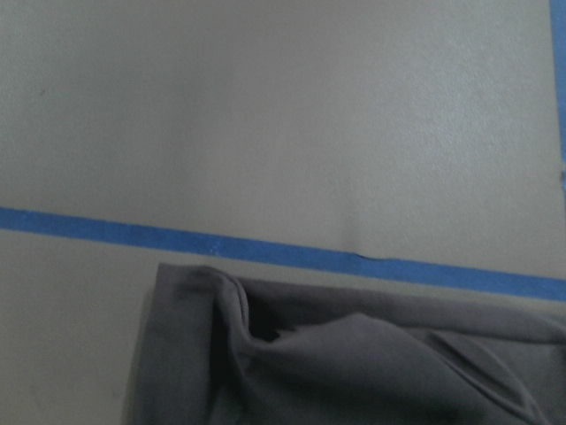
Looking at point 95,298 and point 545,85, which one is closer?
point 95,298

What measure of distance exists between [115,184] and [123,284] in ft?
0.158

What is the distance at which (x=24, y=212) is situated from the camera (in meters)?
0.194

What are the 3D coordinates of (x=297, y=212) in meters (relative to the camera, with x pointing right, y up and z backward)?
(0.007, 0.001, -0.194)

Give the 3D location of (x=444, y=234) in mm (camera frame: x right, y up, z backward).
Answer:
(75, -9, -191)

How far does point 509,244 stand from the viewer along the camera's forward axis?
190 millimetres

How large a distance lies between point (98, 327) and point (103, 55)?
0.138 meters

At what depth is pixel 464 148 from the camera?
20.2cm

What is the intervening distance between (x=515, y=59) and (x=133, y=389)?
0.245 m

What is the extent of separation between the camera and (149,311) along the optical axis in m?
0.182

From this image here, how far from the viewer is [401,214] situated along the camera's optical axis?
0.194 m

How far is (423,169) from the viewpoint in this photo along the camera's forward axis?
0.654 feet

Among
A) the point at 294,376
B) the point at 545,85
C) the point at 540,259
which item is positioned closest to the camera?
the point at 294,376

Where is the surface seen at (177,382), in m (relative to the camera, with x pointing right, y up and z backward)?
(-0.044, -0.070, -0.172)

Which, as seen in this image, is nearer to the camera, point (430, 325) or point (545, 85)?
point (430, 325)

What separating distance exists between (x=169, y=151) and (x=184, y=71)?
4.5 centimetres

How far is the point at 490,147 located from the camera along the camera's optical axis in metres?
0.203

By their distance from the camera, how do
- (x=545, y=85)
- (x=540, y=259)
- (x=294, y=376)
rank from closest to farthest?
(x=294, y=376) → (x=540, y=259) → (x=545, y=85)

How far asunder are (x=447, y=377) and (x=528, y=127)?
129mm

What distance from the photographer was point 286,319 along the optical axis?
18.0 cm

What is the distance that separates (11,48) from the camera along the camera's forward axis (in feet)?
0.709

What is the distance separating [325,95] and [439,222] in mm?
84

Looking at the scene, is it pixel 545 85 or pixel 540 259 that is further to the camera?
pixel 545 85
